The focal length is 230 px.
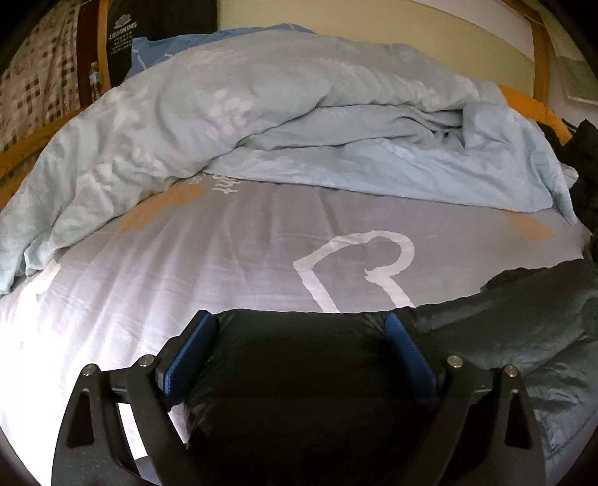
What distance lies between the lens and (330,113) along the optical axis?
1.128 feet

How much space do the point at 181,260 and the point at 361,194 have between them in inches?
9.21

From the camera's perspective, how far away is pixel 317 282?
0.187 metres

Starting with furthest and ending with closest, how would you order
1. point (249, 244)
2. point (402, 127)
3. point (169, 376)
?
point (402, 127) → point (249, 244) → point (169, 376)

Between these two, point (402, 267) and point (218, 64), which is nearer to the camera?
point (402, 267)

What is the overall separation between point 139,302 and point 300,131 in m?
0.334

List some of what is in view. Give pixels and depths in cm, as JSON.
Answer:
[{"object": "crumpled pale blue duvet", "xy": [299, 111], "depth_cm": 33.2}, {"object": "grey bedsheet", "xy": [186, 269], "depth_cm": 19.3}]

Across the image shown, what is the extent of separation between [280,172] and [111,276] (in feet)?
0.846

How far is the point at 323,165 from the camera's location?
312mm

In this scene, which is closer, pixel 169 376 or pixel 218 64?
pixel 169 376

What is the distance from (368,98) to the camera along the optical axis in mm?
344

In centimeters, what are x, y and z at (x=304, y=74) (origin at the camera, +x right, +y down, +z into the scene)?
(1.3, -29.8, 30.9)

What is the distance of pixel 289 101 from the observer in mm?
317

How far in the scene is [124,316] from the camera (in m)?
0.149

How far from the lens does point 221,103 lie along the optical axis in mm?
303

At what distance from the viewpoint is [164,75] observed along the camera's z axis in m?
0.305

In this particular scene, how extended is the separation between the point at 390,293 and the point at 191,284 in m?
0.168

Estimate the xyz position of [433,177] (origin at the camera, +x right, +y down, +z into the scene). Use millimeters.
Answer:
(196, -105, 278)
